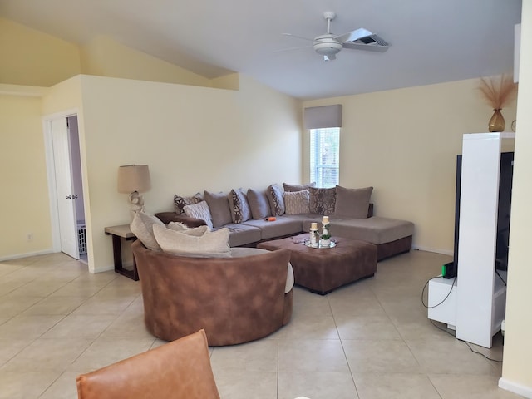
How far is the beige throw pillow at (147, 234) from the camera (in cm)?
317.2
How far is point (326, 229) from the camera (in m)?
4.539
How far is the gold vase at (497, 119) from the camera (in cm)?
316.4
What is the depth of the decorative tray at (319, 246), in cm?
450.8
